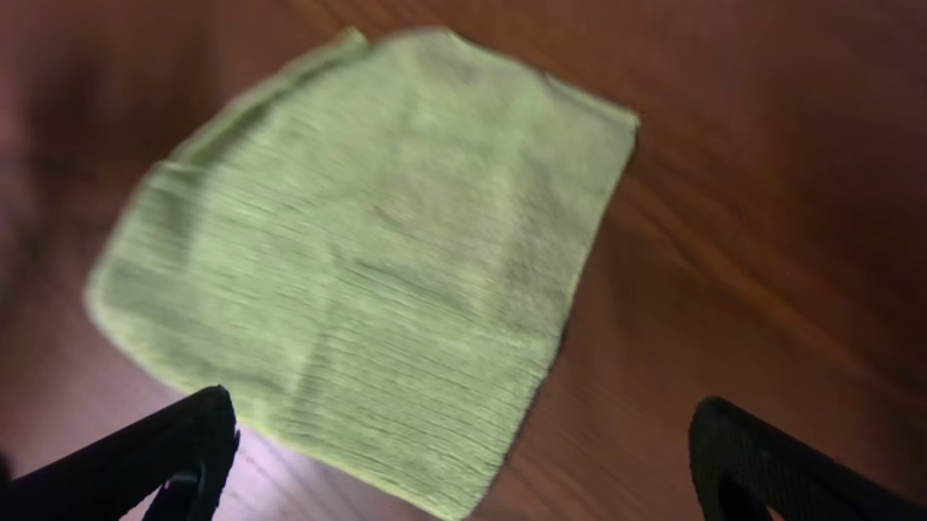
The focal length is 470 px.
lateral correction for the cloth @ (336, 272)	left
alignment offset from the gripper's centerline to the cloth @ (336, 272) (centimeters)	8.4 left, then 6.9 down
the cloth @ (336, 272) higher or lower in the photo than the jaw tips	higher
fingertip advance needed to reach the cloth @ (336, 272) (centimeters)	21.2
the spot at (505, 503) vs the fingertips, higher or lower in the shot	lower
